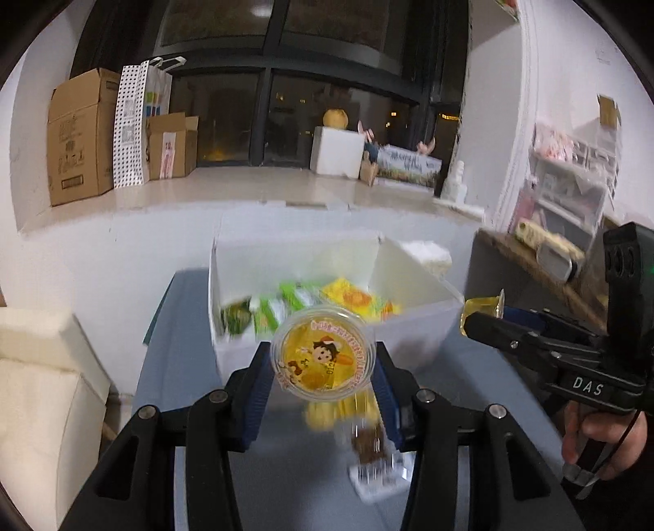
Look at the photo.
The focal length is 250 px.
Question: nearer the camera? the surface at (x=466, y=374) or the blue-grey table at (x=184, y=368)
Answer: blue-grey table at (x=184, y=368)

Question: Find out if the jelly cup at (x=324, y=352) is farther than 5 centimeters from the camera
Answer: Yes

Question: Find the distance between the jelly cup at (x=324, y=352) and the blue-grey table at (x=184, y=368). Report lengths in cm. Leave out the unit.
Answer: 25.4

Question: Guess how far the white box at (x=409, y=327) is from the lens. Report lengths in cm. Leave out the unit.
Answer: 24.9

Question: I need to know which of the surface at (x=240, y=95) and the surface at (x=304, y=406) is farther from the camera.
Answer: surface at (x=240, y=95)

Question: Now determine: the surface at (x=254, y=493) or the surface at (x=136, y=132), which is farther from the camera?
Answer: surface at (x=136, y=132)

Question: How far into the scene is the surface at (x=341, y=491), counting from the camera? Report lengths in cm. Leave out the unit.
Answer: 18.1

